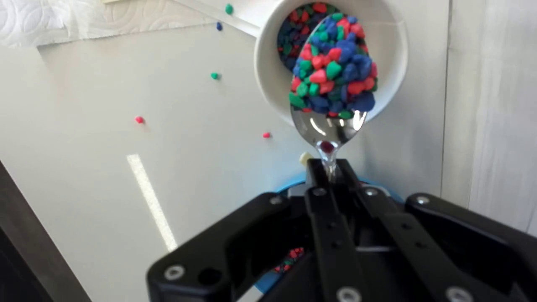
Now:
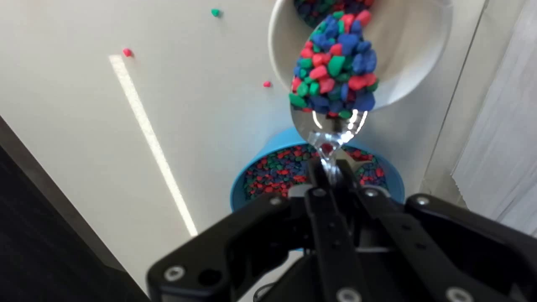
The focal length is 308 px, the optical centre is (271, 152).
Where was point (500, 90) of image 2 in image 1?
[486, 113]
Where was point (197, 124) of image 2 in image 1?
[204, 182]
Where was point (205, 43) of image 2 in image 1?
[207, 104]
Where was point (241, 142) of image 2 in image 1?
[248, 197]
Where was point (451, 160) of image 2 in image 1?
[462, 194]
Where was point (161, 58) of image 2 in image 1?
[169, 121]
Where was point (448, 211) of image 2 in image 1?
on the gripper
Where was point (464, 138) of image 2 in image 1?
[468, 168]
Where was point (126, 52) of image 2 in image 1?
[138, 119]
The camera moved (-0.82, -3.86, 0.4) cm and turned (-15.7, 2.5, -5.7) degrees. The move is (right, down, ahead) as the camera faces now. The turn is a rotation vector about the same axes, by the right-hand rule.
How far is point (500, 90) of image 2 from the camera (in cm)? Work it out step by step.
Same point in image 1: (486, 113)
Lens distortion: small
With the camera's turn undone = (486, 113) rotated by (15.7, -2.5, 5.7) degrees = (487, 47)
Shift in y = 47 − 90 = -43 px
Pixels from centre = 47 − 152 = -105 px
Depth = (focal length × move down − pixels from centre × move ahead) / shift = (308 × (-3.86) − (-105) × 0.4) / (-43) = (-1188.88 − (-42)) / (-43) = -1146.88 / (-43) = 26.7 cm
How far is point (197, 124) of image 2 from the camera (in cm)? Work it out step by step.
Same point in image 1: (204, 182)
Lens distortion: small
With the camera's turn undone = (204, 182) rotated by (15.7, -2.5, 5.7) degrees = (190, 89)
Shift in y = 89 − 124 = -35 px
Pixels from centre = 89 − 152 = -63 px
Depth = (focal length × move down − pixels from centre × move ahead) / shift = (308 × (-3.86) − (-63) × 0.4) / (-35) = (-1188.88 − (-25.2)) / (-35) = -1163.68 / (-35) = 33.2 cm
